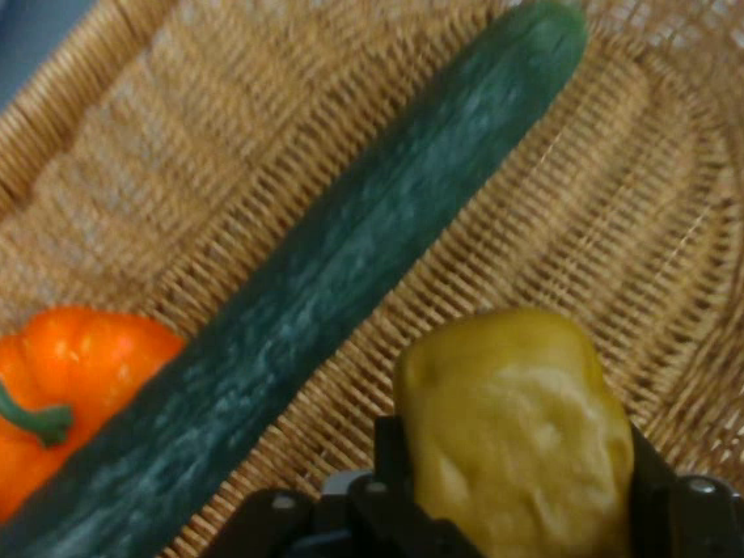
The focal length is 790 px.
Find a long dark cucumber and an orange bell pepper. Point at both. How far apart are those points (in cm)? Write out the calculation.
Long dark cucumber: pixel (308, 301), depth: about 23.4 cm
Orange bell pepper: pixel (53, 393), depth: about 23.3 cm
Offset in the image plane: about 7.9 cm
Depth offset = 23.4 - 23.3 = 0.1 cm
Straight-line distance = sqrt(offset in the image plane^2 + depth offset^2) = sqrt(7.9^2 + 0.1^2) = 7.9 cm
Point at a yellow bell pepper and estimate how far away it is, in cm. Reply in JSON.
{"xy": [515, 432], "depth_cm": 15.7}
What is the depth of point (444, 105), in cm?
26.6
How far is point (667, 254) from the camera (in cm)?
29.0
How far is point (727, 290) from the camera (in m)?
0.29
